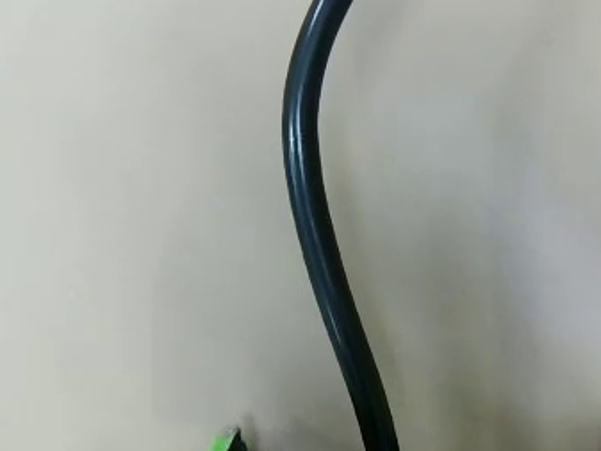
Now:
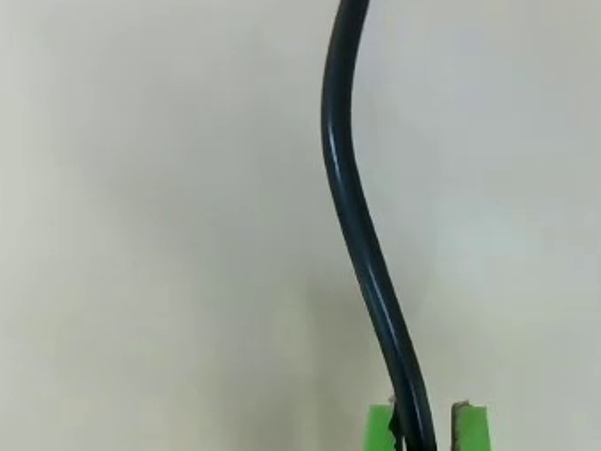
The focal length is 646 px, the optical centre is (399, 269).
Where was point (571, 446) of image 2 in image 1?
out of view
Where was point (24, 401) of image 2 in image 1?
out of view
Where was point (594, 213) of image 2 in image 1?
out of view
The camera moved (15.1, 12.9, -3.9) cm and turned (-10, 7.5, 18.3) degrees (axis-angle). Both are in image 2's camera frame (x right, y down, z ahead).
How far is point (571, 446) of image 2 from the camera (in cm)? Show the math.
Match in image 1: out of view, so can't triangulate
Depth: about 24.9 cm
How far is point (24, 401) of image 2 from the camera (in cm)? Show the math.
Match in image 1: out of view, so can't triangulate
Depth: about 22.2 cm
